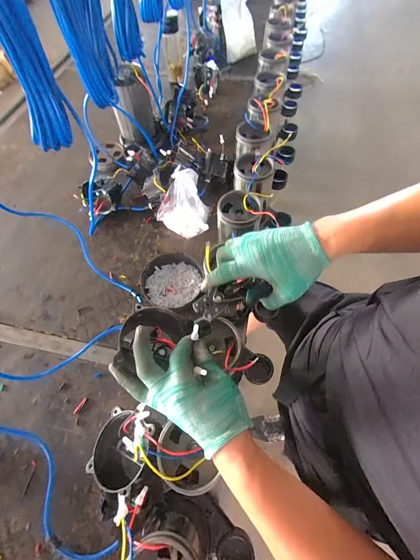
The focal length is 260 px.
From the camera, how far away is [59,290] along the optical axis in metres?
0.647

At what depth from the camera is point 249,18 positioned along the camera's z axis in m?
1.086

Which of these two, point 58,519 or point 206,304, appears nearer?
point 206,304

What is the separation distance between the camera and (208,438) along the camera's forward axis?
27.9 centimetres

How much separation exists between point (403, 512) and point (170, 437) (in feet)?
0.838

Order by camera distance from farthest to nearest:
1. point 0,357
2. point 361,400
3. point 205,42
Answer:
point 205,42, point 0,357, point 361,400

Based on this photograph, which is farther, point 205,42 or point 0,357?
point 205,42

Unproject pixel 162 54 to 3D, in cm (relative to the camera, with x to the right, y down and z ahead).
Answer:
(-19.1, -90.2, 104.4)

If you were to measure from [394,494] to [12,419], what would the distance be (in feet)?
2.036

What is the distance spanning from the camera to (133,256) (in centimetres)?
68.9

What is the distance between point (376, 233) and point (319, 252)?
0.230 ft

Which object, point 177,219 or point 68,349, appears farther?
point 177,219

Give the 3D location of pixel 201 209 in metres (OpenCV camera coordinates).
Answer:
(-0.023, -0.185, 0.688)

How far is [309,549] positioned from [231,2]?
1564 millimetres

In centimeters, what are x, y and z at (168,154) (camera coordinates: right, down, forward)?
(-11.4, -34.8, 72.7)

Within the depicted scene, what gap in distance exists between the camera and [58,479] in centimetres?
46.3

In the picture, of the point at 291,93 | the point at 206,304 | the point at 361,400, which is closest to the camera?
the point at 361,400

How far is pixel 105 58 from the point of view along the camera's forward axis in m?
0.507

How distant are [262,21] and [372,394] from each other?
1462 millimetres

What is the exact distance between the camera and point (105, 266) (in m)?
0.671

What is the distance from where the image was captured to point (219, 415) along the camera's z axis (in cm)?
27.8

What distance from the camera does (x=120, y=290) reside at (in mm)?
637

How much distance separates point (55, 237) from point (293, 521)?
30.04 inches
